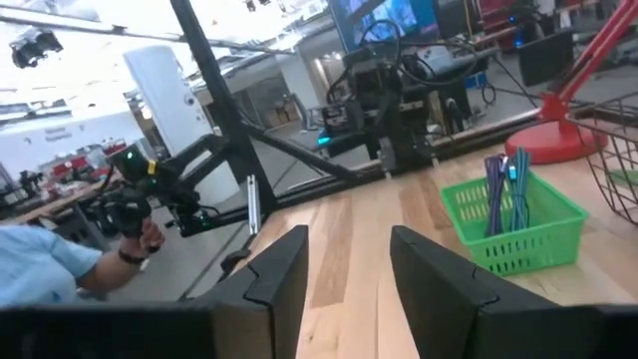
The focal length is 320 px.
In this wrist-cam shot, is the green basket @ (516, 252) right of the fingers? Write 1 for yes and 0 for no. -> 1
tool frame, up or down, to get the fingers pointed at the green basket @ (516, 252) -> down
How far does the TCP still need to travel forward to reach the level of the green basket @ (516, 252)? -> 6.9 inches
